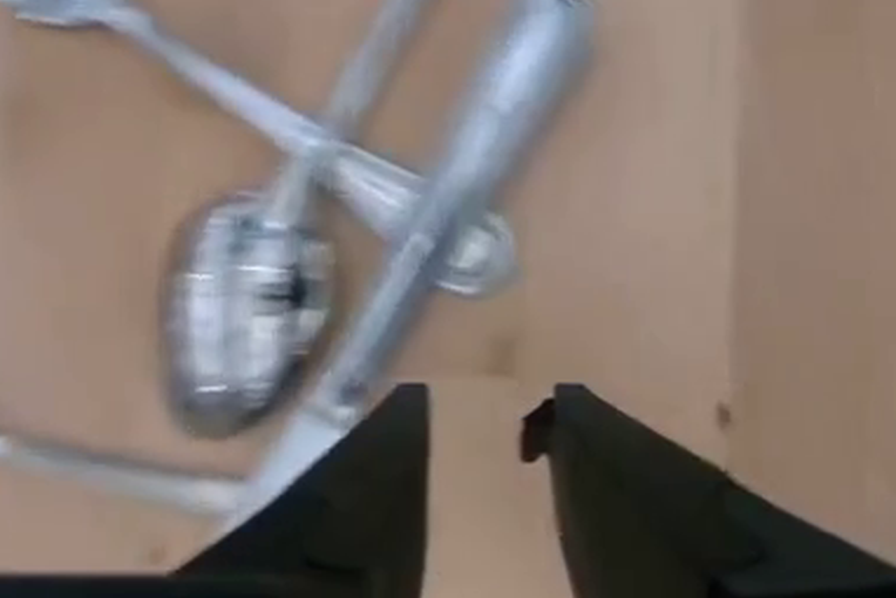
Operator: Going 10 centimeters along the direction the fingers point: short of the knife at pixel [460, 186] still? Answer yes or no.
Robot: no
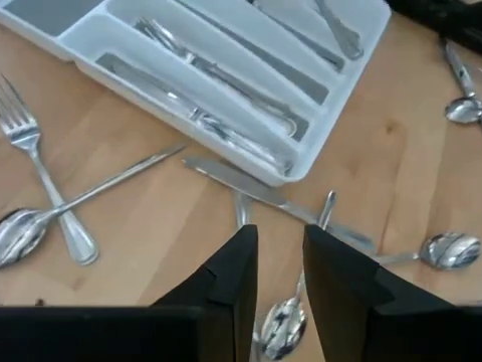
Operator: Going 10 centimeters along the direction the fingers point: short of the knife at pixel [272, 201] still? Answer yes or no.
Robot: yes
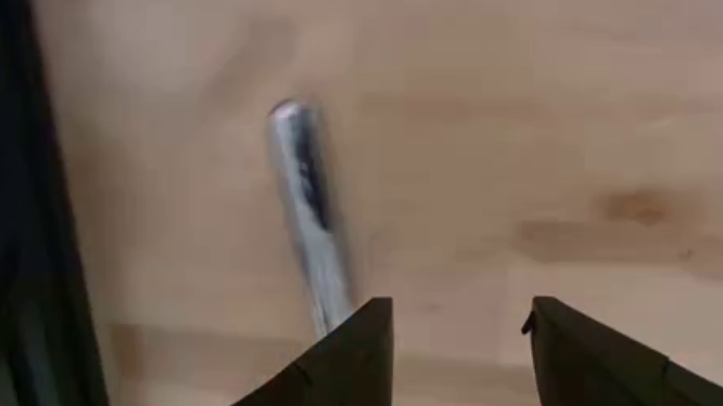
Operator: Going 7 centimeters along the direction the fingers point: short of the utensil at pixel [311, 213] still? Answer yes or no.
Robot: no
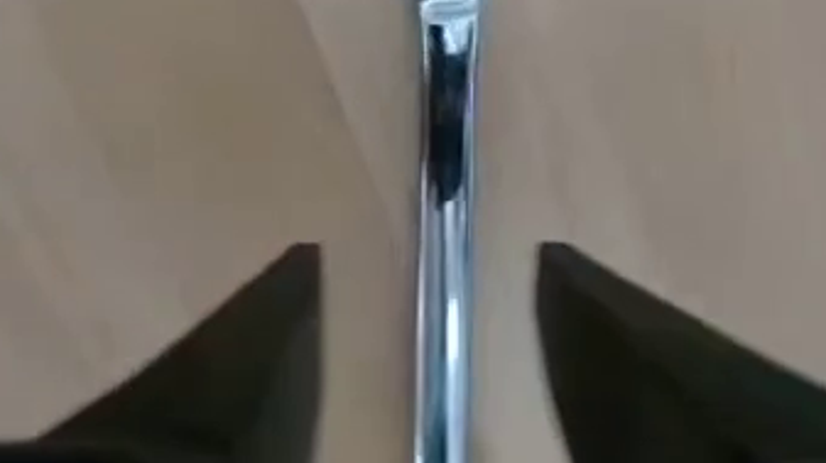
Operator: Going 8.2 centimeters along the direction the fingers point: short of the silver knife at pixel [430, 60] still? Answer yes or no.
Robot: no
